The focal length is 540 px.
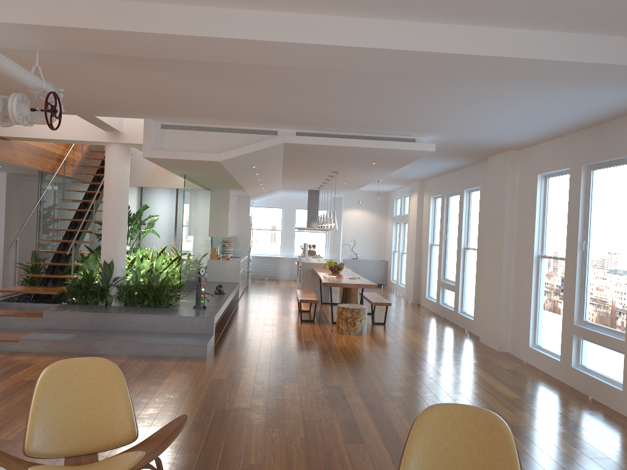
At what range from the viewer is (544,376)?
6110 mm

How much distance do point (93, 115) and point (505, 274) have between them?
5.54 m

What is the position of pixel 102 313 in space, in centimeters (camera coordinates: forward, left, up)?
(674, 262, -97)

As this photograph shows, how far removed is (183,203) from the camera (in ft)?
26.8

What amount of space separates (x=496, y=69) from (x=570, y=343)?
3.50 meters

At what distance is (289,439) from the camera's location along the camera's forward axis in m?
3.93

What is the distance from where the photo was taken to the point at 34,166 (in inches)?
326

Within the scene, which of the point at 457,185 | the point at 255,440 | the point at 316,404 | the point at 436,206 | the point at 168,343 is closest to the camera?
the point at 255,440

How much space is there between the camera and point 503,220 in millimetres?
7352

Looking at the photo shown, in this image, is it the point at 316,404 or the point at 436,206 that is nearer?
the point at 316,404

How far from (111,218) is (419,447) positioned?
5964 mm

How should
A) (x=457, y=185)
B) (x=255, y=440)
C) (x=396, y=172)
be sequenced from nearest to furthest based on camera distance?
1. (x=255, y=440)
2. (x=457, y=185)
3. (x=396, y=172)

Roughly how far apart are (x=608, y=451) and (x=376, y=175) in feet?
20.6

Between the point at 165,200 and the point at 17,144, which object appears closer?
the point at 17,144

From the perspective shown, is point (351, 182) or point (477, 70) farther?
point (351, 182)

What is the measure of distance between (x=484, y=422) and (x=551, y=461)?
1.71m

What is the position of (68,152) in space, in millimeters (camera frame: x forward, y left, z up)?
(9372, 4233, 1432)

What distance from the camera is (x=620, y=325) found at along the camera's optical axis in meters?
5.07

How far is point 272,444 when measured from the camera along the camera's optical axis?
382 cm

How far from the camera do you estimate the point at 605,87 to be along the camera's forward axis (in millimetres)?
4124

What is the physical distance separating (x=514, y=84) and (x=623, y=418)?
10.0ft

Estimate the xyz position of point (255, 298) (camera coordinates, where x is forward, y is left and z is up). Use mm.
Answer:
(11518, 1240, -1357)

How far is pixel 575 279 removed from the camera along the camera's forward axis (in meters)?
5.72
